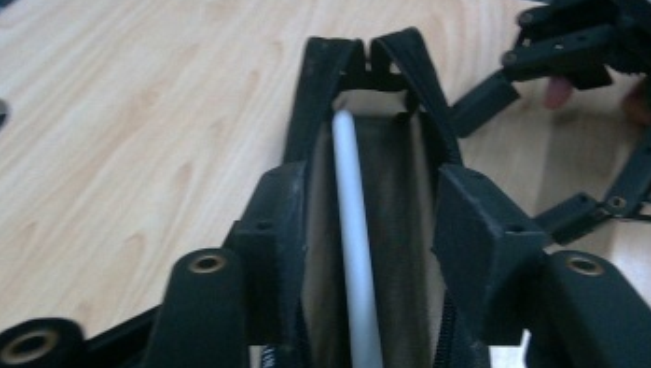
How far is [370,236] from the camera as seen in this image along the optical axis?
0.700 ft

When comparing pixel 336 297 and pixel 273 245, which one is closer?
pixel 273 245

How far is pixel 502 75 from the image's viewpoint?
212 millimetres

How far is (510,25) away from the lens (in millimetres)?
290

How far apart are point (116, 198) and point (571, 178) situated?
0.260 meters

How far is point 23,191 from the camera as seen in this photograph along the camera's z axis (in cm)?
24.8

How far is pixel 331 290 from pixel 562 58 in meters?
0.157

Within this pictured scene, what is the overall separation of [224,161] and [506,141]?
0.169 meters

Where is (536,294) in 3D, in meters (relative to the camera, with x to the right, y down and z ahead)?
(0.040, 0.021, 0.075)

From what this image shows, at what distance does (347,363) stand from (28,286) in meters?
0.171

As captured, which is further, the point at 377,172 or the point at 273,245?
the point at 377,172

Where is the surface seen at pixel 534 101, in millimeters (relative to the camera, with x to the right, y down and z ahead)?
(132, -52, 251)

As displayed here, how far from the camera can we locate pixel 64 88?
295 millimetres

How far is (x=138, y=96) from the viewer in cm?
28.4

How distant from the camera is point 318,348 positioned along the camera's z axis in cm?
18.2

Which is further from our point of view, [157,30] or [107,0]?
[107,0]

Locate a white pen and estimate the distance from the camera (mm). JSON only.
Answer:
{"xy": [355, 269], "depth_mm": 182}

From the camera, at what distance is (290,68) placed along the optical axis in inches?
11.24
